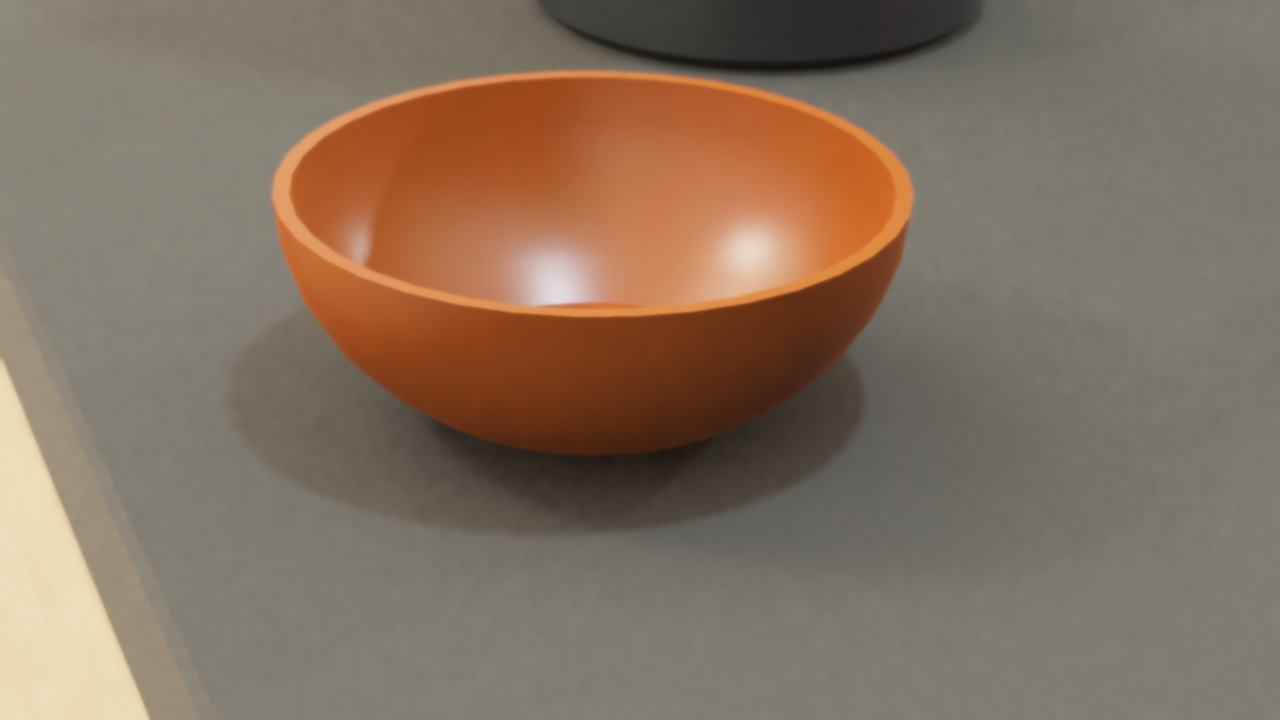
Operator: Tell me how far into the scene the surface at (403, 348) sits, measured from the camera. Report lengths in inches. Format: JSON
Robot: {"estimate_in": 23.4}
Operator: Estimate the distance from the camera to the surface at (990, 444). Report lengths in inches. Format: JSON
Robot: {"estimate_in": 24.9}
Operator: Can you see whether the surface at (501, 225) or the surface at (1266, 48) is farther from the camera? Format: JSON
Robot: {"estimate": "surface at (1266, 48)"}
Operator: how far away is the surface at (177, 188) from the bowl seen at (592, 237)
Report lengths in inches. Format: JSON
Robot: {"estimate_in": 4.1}
